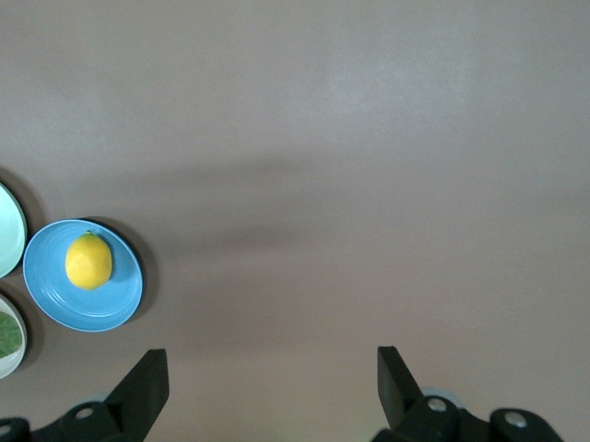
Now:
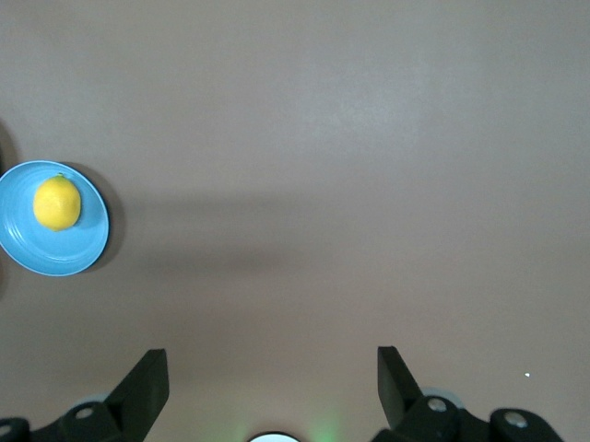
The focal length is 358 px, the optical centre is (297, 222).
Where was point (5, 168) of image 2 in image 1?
[32, 228]
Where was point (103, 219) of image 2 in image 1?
[135, 269]
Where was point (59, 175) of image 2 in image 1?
[87, 233]
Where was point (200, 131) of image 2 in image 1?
[224, 169]
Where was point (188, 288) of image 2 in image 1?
[231, 328]
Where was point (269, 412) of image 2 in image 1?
out of view
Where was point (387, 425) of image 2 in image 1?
on the gripper
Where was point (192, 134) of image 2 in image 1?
[216, 174]
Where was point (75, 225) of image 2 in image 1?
[109, 279]
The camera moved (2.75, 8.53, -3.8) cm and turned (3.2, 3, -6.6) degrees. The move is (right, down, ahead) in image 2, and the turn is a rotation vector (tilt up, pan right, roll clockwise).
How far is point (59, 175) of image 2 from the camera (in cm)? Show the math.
In image 1: (87, 233)
Lens distortion: small
Corrected for the turn = (87, 233) rotated by (-3.2, -3, 6.6) degrees = (60, 228)
Shift in y = 228 - 175 = 53 px
Pixels from centre = 228 - 222 = 6 px
Depth = (focal length * move down - pixels from centre * move ahead) / shift = (358 * 8.53 - 6 * (-3.8)) / 53 = (3053.74 - (-22.8)) / 53 = 3076.54 / 53 = 58.0 cm
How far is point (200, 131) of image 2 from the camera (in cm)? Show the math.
In image 1: (224, 169)
Lens distortion: small
Corrected for the turn = (224, 169) rotated by (-3.2, -3, 6.6) degrees = (210, 180)
Shift in y = 180 - 131 = 49 px
Pixels from centre = 180 - 222 = -42 px
Depth = (focal length * move down - pixels from centre * move ahead) / shift = (358 * 8.53 - (-42) * (-3.8)) / 49 = (3053.74 - 159.6) / 49 = 2894.14 / 49 = 59.1 cm
